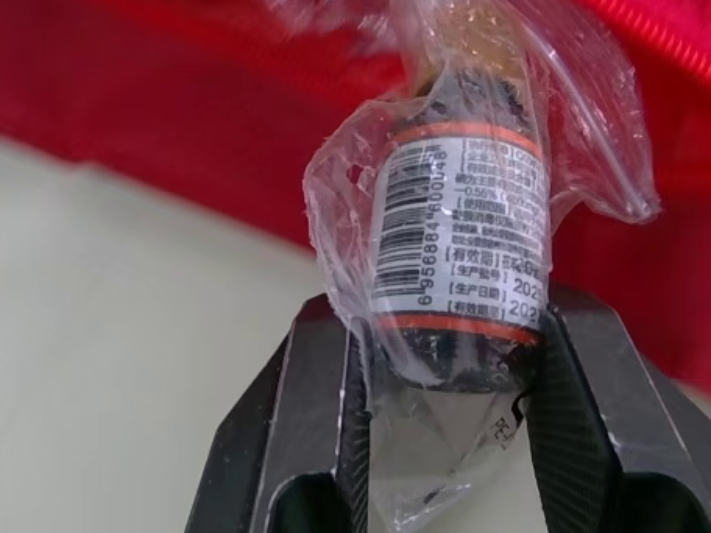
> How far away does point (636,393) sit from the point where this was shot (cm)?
Approximately 6.3cm.
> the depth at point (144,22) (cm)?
Approximately 13.2cm.
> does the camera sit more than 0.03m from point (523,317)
Yes.
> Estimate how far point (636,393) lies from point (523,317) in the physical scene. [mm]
Approximately 15mm.
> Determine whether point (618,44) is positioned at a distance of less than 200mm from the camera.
Yes.
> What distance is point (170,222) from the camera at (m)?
Approximately 0.133m.
